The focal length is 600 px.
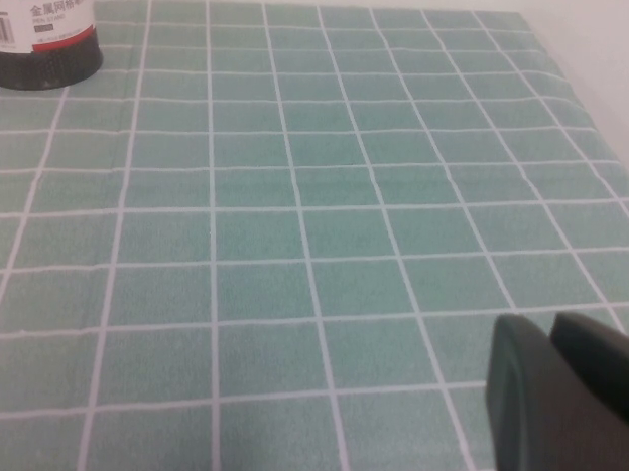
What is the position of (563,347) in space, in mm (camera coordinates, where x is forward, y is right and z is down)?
(100, 41, 18)

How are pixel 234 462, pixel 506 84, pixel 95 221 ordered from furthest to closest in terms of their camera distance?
pixel 506 84 > pixel 95 221 > pixel 234 462

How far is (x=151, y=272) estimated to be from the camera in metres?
0.313

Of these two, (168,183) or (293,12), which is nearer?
(168,183)

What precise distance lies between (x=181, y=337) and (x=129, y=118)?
19.9 cm

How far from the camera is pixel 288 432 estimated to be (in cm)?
25.6

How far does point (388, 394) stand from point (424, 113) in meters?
0.272

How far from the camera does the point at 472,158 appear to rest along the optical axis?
44.5 centimetres

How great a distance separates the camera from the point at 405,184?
41.0 centimetres

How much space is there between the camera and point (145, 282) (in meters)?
0.307

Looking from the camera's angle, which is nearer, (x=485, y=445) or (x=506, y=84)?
(x=485, y=445)

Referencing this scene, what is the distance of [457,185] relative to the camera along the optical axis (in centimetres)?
41.8

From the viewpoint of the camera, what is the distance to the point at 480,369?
0.299m

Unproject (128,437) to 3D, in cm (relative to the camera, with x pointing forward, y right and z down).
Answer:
(24.2, -7.4, 8.1)

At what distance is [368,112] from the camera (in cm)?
47.7

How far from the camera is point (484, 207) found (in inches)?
15.87

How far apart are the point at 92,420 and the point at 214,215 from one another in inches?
5.65

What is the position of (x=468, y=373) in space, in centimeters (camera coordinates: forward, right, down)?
(29.6, 7.5, 6.7)

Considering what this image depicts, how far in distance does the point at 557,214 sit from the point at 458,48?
9.07 inches

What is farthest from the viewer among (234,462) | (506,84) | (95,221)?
(506,84)

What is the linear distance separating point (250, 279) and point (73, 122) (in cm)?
18.1

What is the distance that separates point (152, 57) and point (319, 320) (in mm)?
294

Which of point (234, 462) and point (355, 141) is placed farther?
point (355, 141)
